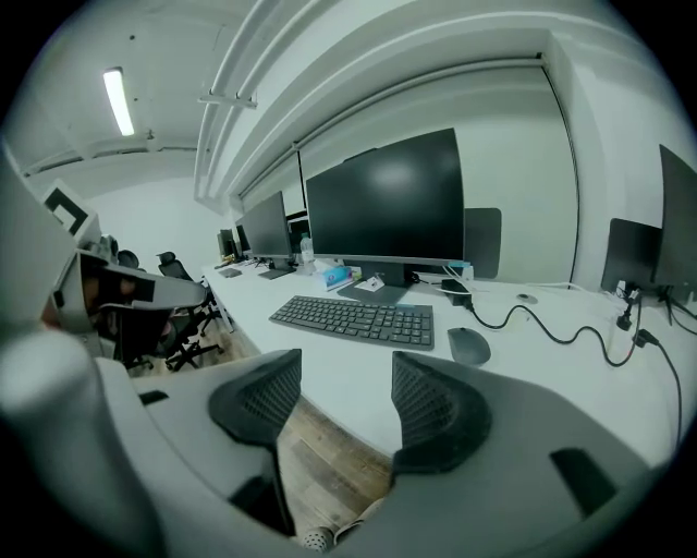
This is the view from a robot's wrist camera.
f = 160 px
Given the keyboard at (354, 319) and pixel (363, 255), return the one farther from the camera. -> Pixel (363, 255), by depth.
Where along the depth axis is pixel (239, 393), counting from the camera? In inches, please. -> Maybe 1.7 inches.
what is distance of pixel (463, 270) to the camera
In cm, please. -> That's 51.0 centimeters.
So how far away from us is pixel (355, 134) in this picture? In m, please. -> About 0.861 meters from the camera.
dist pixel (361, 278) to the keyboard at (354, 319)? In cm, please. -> Estimated: 29.9 centimeters.
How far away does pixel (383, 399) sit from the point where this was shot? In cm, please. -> Estimated at 19.4 centimeters.
